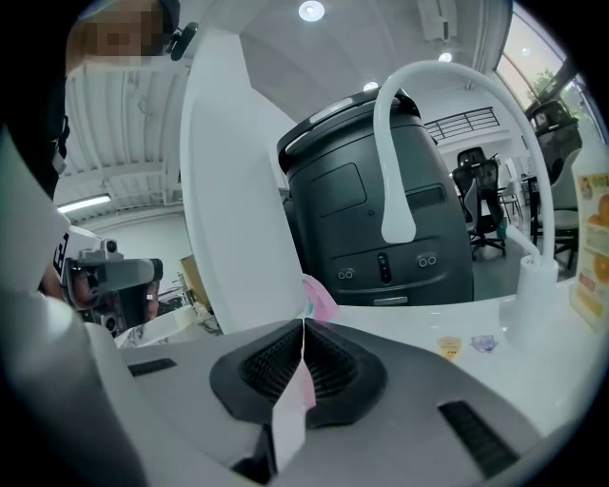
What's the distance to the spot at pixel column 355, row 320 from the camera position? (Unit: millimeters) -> roughly 273 mm
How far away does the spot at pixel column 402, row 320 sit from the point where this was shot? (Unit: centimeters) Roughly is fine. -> roughly 22 cm
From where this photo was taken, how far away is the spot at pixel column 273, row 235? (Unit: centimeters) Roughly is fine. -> roughly 39 cm
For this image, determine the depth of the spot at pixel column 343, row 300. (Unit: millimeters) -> roughly 445 mm
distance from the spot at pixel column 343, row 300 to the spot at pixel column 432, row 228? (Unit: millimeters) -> roughly 332 mm
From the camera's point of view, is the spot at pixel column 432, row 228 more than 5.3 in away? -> yes
